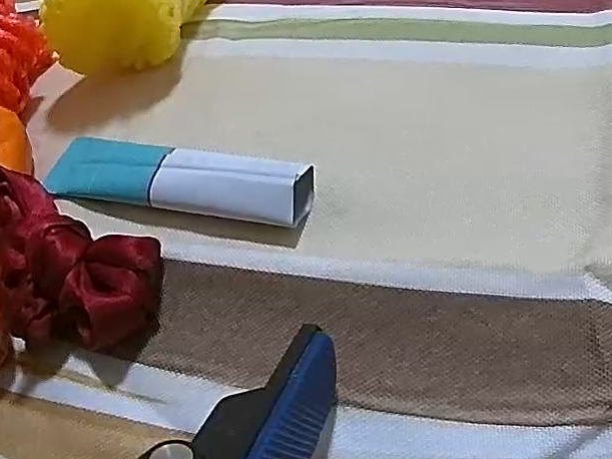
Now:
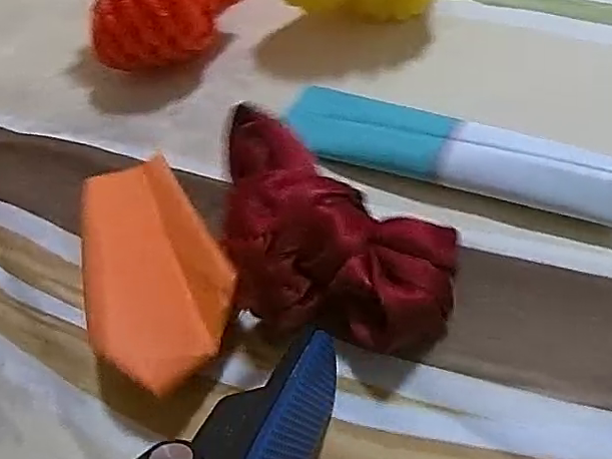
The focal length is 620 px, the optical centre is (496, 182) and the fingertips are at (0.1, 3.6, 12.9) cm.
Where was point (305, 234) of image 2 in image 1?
[35, 261]
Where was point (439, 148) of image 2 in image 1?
[153, 176]
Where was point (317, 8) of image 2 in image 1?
[88, 68]
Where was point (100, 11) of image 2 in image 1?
out of view
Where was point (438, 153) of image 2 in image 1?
[151, 180]
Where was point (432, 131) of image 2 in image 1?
[151, 162]
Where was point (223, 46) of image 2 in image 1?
[35, 108]
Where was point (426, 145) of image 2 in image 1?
[145, 175]
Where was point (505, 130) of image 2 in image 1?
[206, 152]
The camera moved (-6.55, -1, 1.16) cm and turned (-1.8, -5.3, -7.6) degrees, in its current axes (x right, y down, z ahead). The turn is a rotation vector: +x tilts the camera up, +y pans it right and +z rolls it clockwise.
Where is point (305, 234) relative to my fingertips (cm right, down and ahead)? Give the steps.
In image 1: (35, 261)
Lens distortion: too large to triangulate
Estimated depth ≈ 12.1 cm
Right of the camera ≈ -3.9 cm
Down from the camera ≈ 1.1 cm
Offset = (right, down, depth) - fingertips = (-3.9, 1.1, 12.1) - (0.1, 3.6, 12.9) = (-4.0, -2.5, -0.8) cm
Between the fingers? no
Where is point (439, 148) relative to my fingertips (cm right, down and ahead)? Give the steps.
In image 1: (153, 176)
Lens distortion: too large to triangulate
Estimated depth ≈ 14.8 cm
Right of the camera = (x - centre x) · depth / focal length = (439 - 496) · 14.8 / 620 = -1.4 cm
Down from the camera = (y - centre y) · depth / focal length = (148 - 182) · 14.8 / 620 = -0.8 cm
Offset = (right, down, depth) - fingertips = (-1.4, -0.8, 14.8) - (0.1, 3.6, 12.9) = (-1.5, -4.4, 1.9) cm
Between the fingers? no
